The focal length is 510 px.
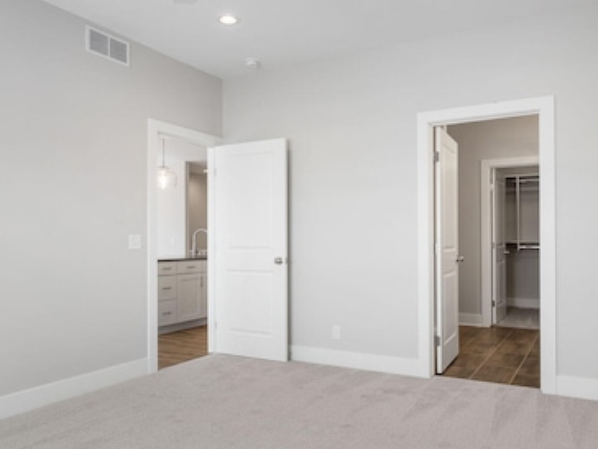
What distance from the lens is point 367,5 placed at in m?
3.60

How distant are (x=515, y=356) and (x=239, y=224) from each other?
9.73ft

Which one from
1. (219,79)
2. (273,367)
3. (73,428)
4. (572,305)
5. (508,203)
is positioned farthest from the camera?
(508,203)

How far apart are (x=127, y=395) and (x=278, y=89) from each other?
9.89 feet

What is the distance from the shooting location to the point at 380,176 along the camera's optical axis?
4350mm

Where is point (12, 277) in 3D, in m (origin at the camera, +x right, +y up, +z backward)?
(-1.87, -0.34, -3.34)

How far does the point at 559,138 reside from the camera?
363 cm

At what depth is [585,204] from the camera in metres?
3.53

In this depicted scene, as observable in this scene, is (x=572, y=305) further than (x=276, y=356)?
No

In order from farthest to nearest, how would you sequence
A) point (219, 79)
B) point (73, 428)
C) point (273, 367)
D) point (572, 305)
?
point (219, 79)
point (273, 367)
point (572, 305)
point (73, 428)

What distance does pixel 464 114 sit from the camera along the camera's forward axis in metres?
3.99

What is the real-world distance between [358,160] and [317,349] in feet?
5.72

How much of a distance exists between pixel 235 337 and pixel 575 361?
9.57ft

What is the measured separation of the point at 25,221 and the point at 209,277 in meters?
2.01

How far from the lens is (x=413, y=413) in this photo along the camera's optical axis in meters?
3.23

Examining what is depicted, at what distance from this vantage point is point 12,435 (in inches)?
115

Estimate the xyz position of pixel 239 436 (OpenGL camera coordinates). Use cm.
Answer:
(-34, -120, -286)

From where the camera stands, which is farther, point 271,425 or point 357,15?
point 357,15

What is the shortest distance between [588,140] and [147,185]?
341cm

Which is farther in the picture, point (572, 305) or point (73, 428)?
point (572, 305)

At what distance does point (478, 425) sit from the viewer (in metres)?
3.01

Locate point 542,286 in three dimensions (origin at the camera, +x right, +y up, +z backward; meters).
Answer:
(1.77, -0.45, -3.65)

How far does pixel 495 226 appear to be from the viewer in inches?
264
